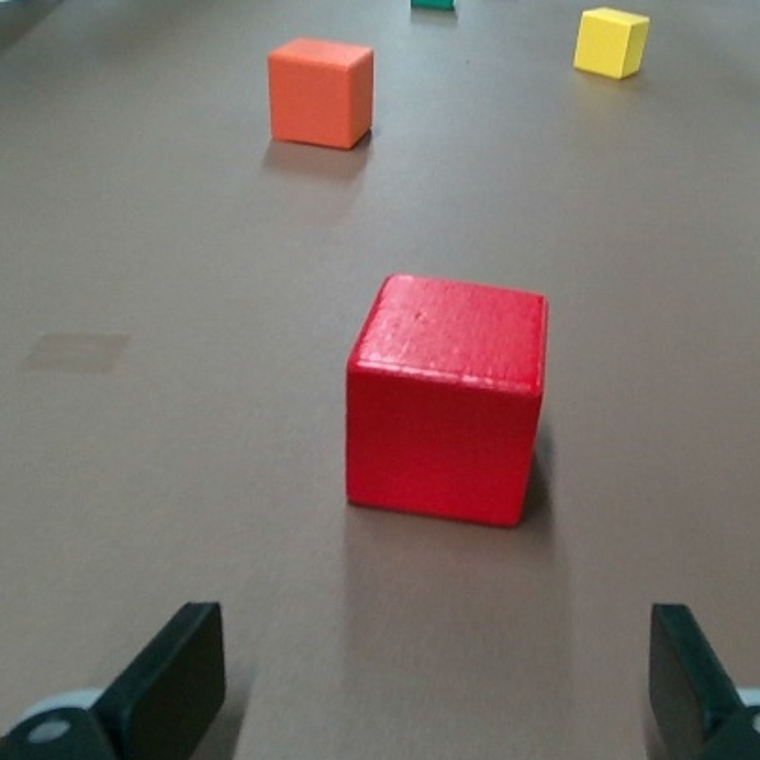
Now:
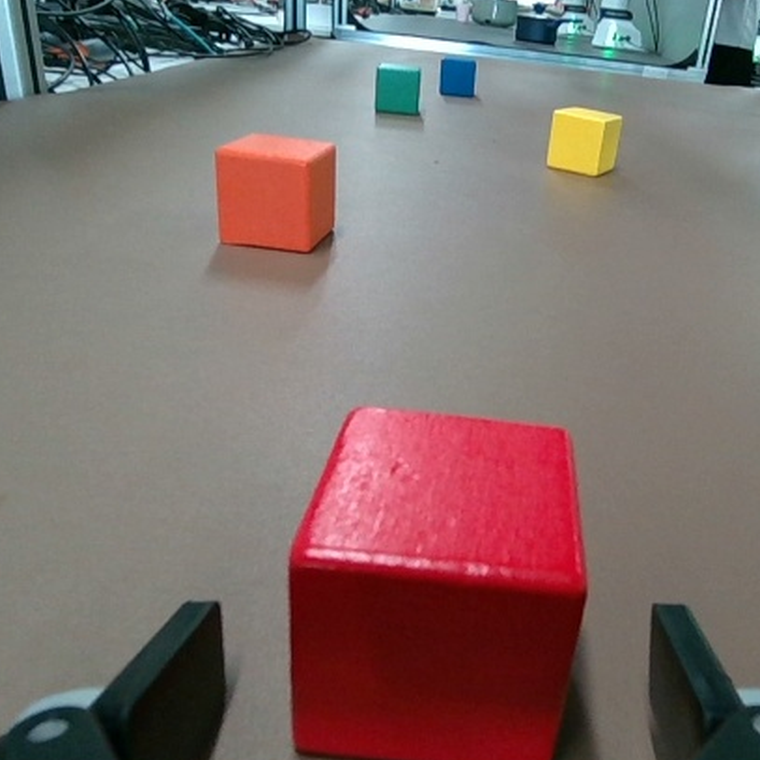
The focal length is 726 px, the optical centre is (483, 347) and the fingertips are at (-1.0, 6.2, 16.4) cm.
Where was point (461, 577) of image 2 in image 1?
[459, 382]
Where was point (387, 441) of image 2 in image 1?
[413, 297]
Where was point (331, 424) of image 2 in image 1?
[371, 291]
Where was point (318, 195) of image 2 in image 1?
[358, 98]
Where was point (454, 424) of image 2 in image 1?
[462, 288]
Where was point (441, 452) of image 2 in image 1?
[451, 306]
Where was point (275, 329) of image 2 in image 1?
[322, 217]
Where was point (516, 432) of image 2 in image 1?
[506, 295]
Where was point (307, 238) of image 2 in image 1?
[348, 136]
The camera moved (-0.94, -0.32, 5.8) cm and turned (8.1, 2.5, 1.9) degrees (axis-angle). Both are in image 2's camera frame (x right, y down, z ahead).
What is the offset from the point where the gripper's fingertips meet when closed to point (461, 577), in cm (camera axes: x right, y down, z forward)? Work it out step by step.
Same point in image 1: (459, 382)
Lens distortion: small
Without the rotation = (459, 382) rotated by (-8.1, -2.5, -1.9) degrees = (429, 488)
Shift in y = 488 - 577 = -89 px
Pixels from centre = 488 - 347 = 141 px
Depth = (focal length · move down - pixels from centre · move ahead) / shift = (726 · (-0.32) - 141 · 5.8) / (-89) = (-232.32 - 817.8) / (-89) = -1050.12 / (-89) = 11.8 cm
Right of the camera = (x - centre x) · depth / focal length = (461 - 483) · 11.8 / 726 = -0.4 cm
Down from the camera = (y - centre y) · depth / focal length = (577 - 347) · 11.8 / 726 = 3.7 cm
Offset = (right, down, depth) - fingertips = (-0.4, 3.7, 11.8) - (-1.0, 6.2, 16.4) = (0.6, -2.5, -4.6) cm
Would closing now pinch that exact spot? no
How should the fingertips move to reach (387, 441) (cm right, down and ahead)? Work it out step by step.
Same point in image 1: (413, 297)
Lens distortion: small
Without the rotation = (413, 297) rotated by (-8.1, -2.5, -1.9) degrees = (381, 403)
Shift in y = 403 - 441 = -38 px
Pixels from centre = 403 - 347 = 56 px
Depth = (focal length · move down - pixels from centre · move ahead) / shift = (726 · (-0.32) - 56 · 5.8) / (-38) = (-232.32 - 324.8) / (-38) = -557.12 / (-38) = 14.7 cm
Right of the camera = (x - centre x) · depth / focal length = (387 - 483) · 14.7 / 726 = -1.9 cm
Down from the camera = (y - centre y) · depth / focal length = (441 - 347) · 14.7 / 726 = 1.9 cm
Offset = (right, down, depth) - fingertips = (-1.9, 1.9, 14.7) - (-1.0, 6.2, 16.4) = (-0.9, -4.3, -1.7) cm
Would closing now pinch that exact spot? no
